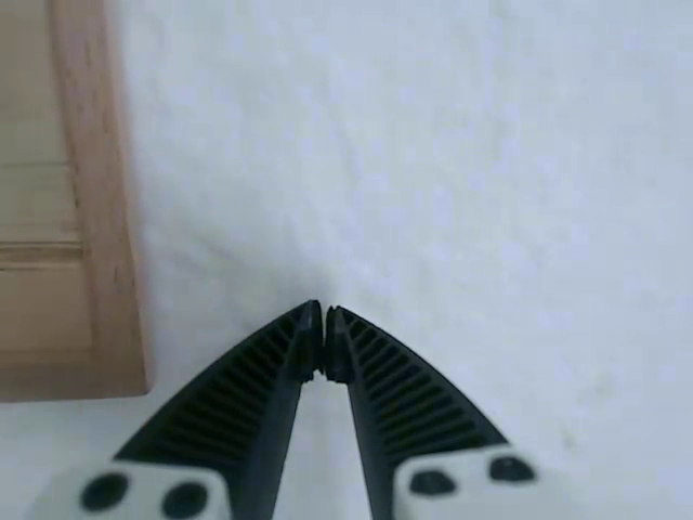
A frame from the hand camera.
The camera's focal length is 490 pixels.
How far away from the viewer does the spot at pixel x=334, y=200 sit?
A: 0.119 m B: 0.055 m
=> A: 0.119 m
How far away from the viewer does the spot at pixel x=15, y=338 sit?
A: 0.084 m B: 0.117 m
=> B: 0.117 m
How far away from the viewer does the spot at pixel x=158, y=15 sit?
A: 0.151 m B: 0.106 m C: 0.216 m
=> B: 0.106 m
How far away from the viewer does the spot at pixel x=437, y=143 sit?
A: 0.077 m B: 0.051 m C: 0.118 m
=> C: 0.118 m
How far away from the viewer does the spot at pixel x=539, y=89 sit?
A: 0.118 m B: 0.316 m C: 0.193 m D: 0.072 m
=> A: 0.118 m
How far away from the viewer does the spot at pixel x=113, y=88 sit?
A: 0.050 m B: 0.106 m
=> B: 0.106 m
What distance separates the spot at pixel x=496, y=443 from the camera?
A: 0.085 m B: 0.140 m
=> A: 0.085 m
